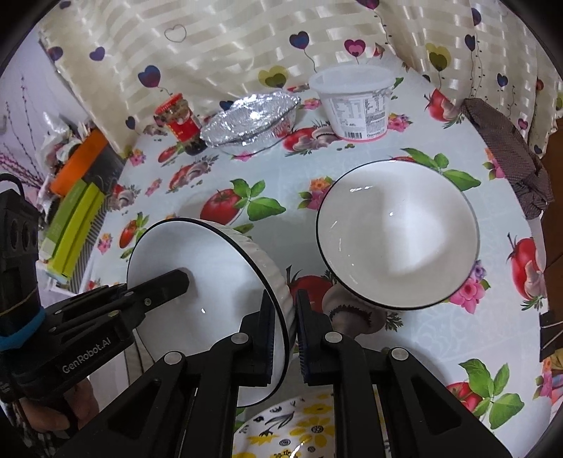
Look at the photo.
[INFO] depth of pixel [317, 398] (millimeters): 103
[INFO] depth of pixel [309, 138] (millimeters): 305
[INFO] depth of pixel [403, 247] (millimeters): 171
